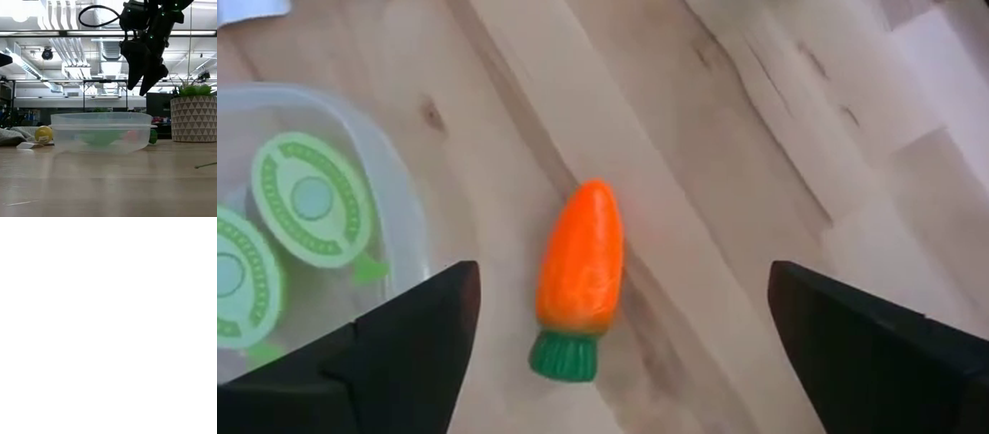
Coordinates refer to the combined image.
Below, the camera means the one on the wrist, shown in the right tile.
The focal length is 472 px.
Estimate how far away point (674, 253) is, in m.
0.242
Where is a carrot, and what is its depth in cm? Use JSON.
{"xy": [579, 274], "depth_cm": 22.1}
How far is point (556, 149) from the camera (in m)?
0.247
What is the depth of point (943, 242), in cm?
24.1
